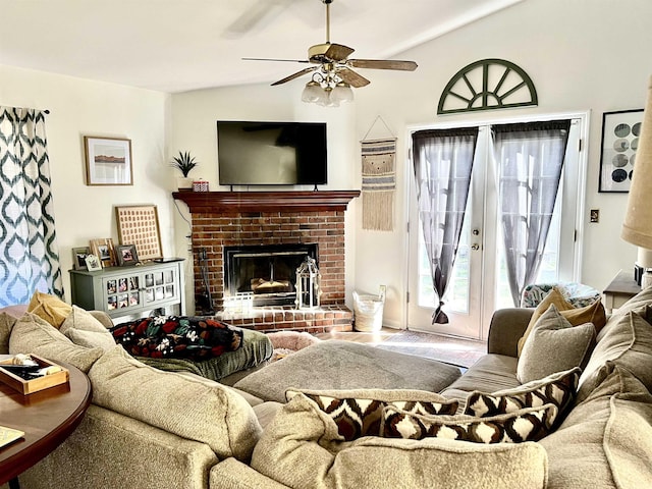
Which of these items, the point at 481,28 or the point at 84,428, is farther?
the point at 481,28

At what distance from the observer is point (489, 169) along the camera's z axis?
4.40 metres

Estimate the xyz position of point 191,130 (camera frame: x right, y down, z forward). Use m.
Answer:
(-1.35, -1.13, 4.93)

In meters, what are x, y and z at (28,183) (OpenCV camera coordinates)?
(-2.27, -0.46, 3.77)

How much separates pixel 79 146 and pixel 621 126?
4339 mm

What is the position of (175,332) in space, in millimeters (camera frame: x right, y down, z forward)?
(-870, 510, 2855)

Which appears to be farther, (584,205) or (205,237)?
(205,237)

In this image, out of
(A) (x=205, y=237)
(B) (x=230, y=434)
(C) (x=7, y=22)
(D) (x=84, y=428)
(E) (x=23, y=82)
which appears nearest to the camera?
(B) (x=230, y=434)

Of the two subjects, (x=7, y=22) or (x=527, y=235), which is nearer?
(x=7, y=22)

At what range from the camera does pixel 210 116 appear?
4949 millimetres

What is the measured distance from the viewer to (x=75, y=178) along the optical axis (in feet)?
13.7

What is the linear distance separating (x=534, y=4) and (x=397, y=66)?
1.86 metres

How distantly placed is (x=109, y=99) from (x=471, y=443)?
4347mm

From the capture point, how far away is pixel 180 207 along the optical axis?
502cm

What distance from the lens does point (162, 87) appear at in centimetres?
462

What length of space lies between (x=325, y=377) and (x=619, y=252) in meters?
2.71

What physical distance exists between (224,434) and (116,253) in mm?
3548

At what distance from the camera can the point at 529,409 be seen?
1316 mm

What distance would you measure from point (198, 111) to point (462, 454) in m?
4.56

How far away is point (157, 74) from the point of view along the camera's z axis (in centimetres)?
416

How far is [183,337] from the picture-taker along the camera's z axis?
111 inches

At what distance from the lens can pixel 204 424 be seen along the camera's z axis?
128cm

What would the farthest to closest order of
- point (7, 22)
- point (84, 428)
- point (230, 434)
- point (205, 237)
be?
point (205, 237)
point (7, 22)
point (84, 428)
point (230, 434)
